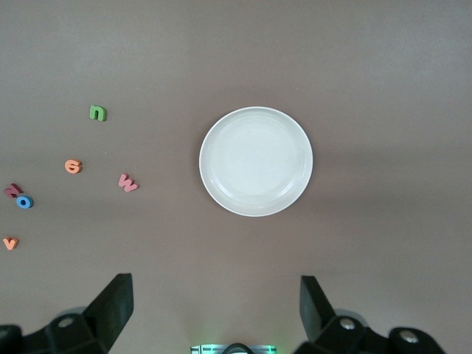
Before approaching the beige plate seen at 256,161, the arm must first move 4.8 cm to the right and 4.7 cm up.
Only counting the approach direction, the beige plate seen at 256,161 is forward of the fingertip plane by 36.4 cm.
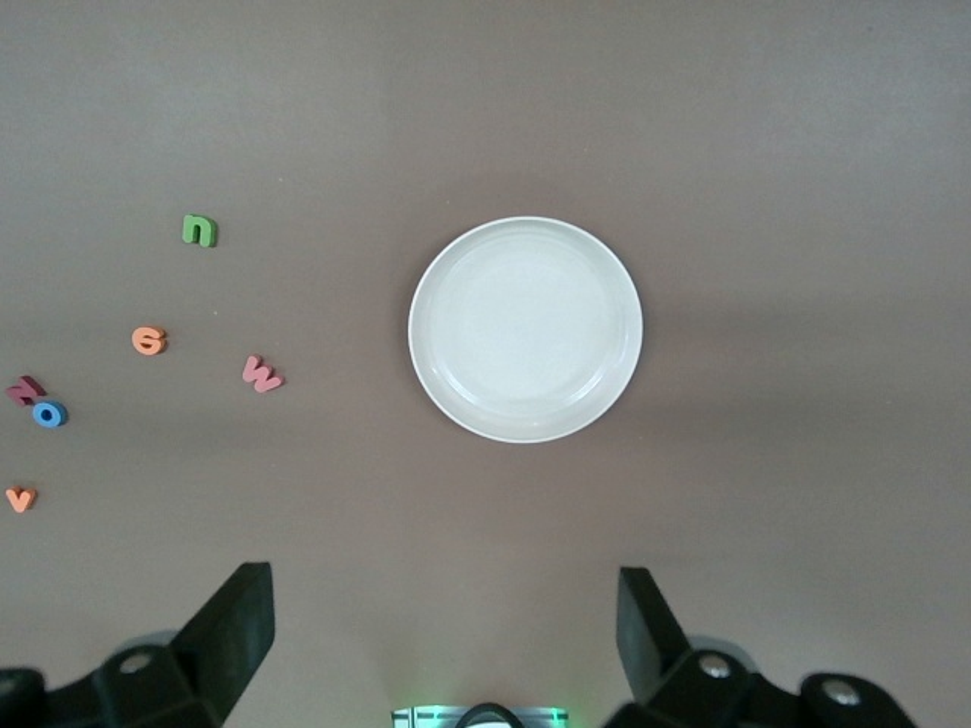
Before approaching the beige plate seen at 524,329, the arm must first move 4.5 cm to the right and 5.0 cm up.
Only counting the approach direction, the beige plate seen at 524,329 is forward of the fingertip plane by 36.3 cm.
